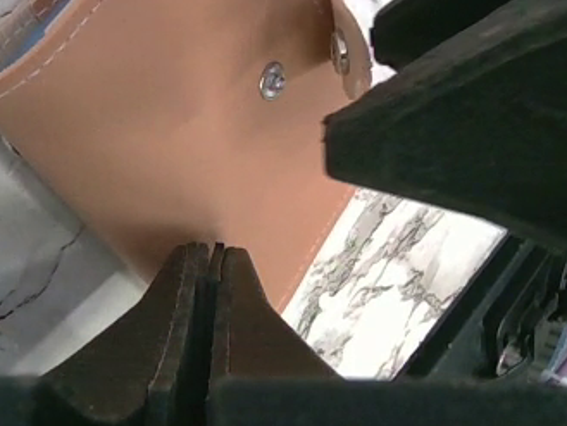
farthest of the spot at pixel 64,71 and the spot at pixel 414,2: The spot at pixel 414,2.
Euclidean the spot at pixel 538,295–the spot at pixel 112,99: 35 centimetres.
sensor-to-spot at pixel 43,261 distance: 14 centimetres.
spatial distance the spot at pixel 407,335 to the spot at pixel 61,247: 19 centimetres.
